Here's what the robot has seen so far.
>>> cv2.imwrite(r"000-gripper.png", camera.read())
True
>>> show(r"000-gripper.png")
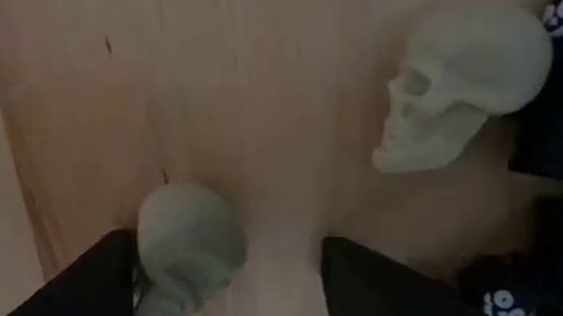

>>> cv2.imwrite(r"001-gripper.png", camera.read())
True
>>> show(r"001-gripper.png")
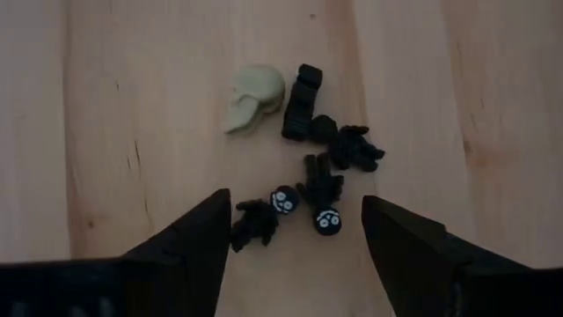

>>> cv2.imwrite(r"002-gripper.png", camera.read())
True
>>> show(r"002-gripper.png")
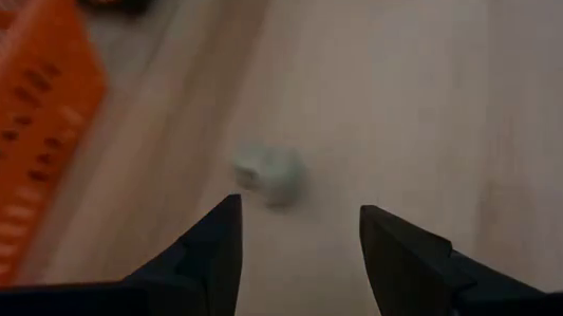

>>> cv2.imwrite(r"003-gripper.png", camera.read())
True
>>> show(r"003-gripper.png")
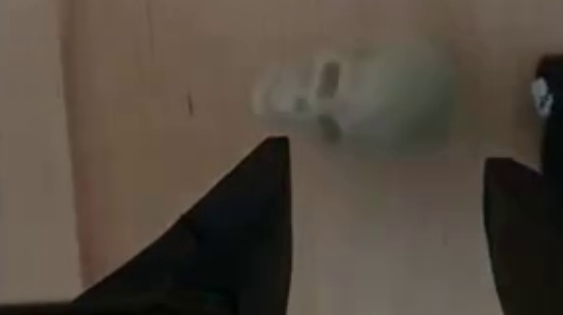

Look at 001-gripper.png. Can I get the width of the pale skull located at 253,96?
0.8 inches
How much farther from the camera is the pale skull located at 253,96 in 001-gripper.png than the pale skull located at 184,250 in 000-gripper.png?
1.0 inches
